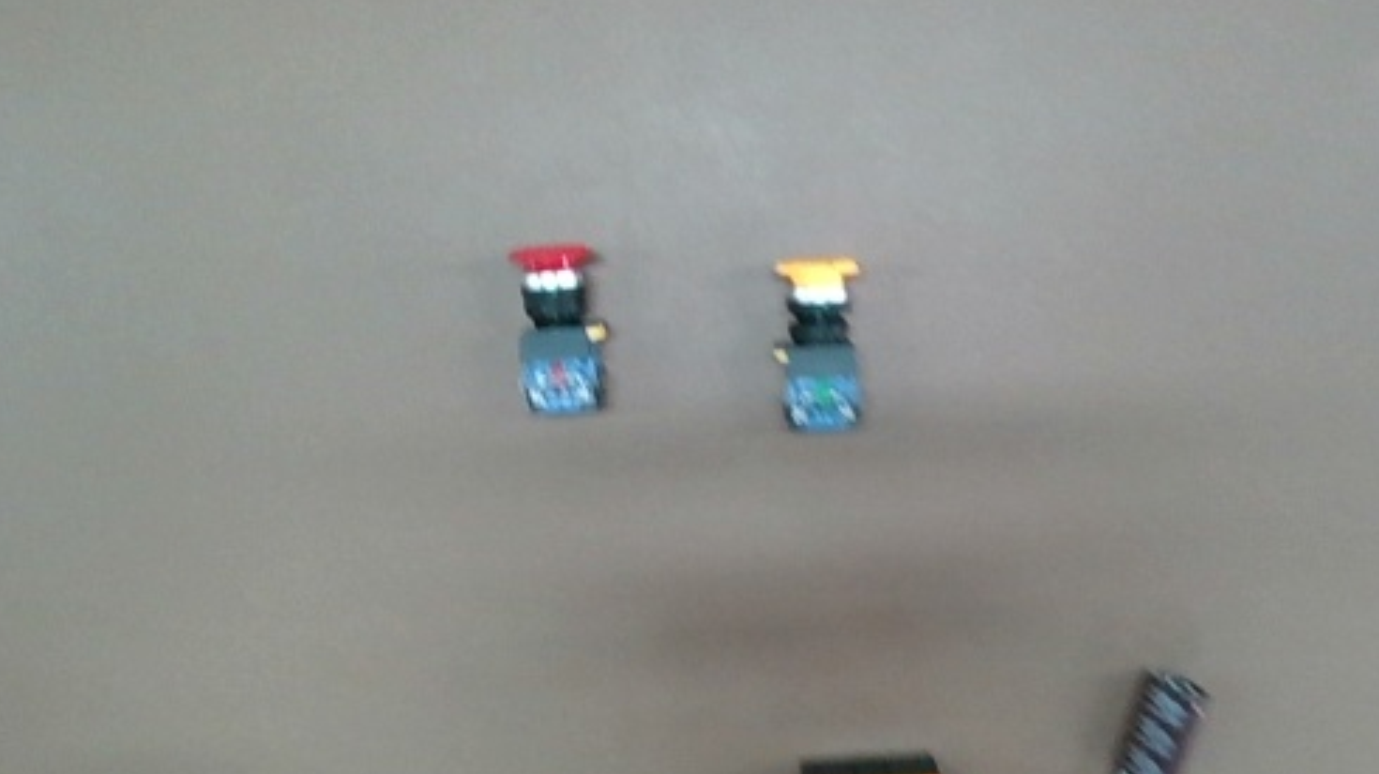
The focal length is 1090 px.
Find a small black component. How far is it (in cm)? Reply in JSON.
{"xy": [1158, 738], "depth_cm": 54.5}
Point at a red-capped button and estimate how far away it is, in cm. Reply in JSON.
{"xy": [555, 336], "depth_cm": 51.0}
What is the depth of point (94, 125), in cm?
52.3
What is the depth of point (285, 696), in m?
0.567
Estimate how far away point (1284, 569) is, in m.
0.552
